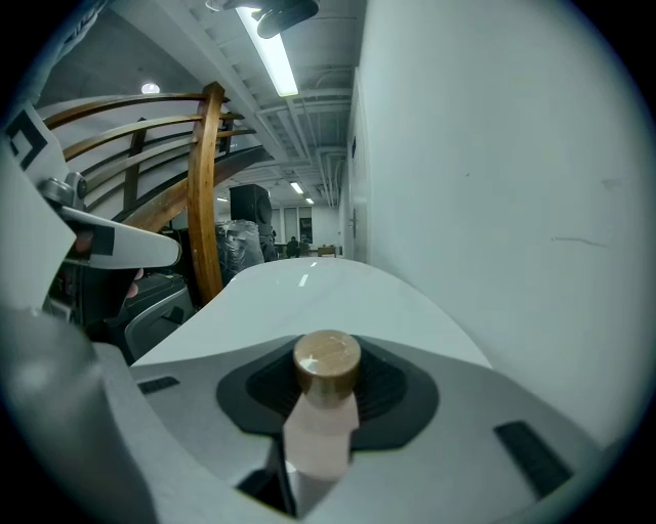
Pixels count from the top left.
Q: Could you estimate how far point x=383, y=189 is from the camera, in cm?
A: Its depth is about 60.0 centimeters.
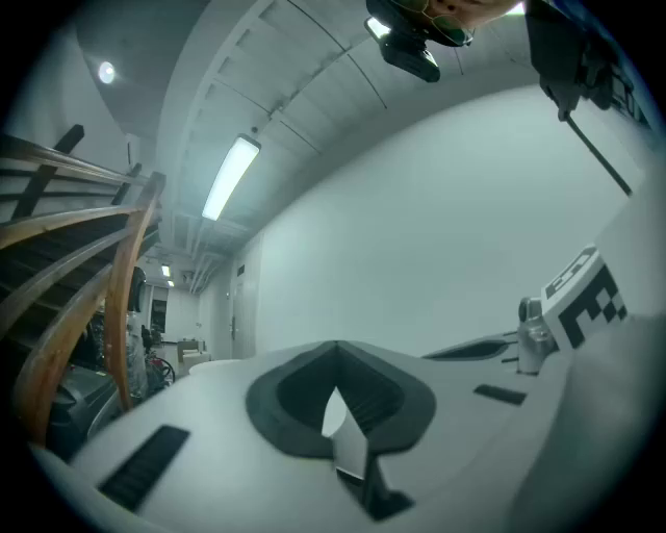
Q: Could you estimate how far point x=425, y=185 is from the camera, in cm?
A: Its depth is about 60.5 centimeters.
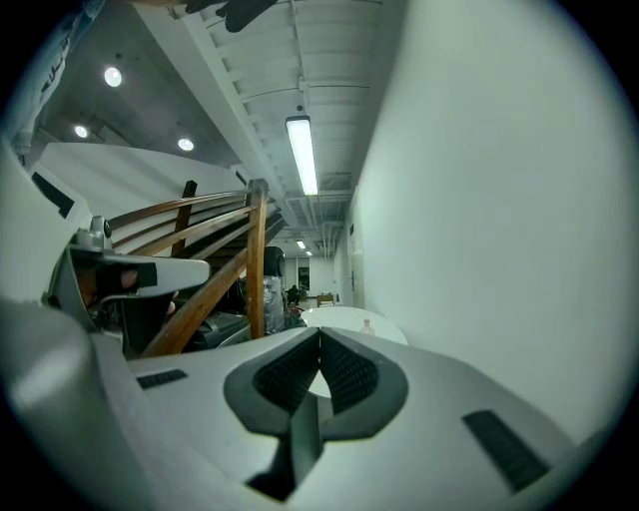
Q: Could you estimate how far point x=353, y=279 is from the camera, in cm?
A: Its depth is about 215.5 centimeters.
